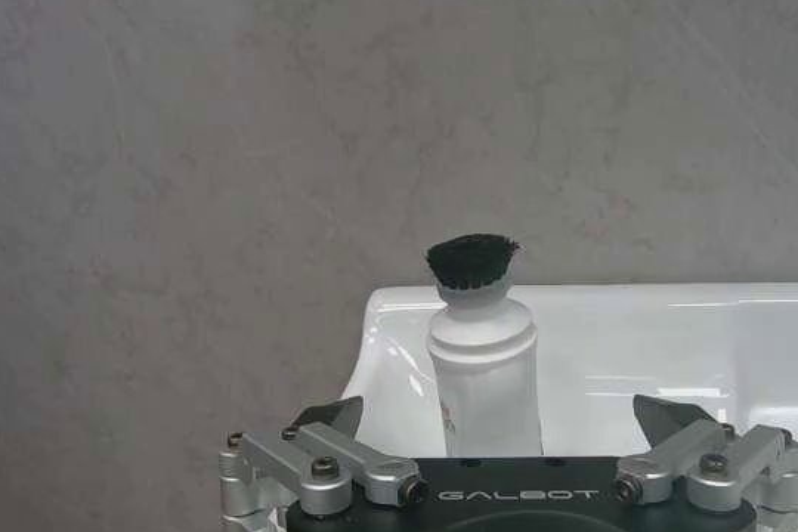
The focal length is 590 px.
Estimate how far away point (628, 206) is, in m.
0.335
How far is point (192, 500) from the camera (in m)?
0.490
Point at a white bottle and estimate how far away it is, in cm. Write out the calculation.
Pixel: (482, 339)
Edges: (434, 369), (535, 364)
Apparent span = √((535 - 434)² + (369 - 364)²) = 101 px
Actual span ≈ 3.6 cm
Distance = focal length · actual span / apparent span = 590 · 3.6 / 101 = 21.0 cm
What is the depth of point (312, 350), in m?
0.409
